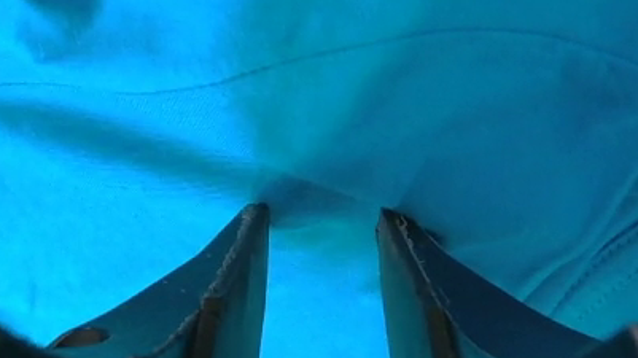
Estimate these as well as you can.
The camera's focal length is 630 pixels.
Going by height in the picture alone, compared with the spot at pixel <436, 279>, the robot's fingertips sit higher.
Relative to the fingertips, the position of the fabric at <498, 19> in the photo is higher.
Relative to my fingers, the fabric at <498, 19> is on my right.
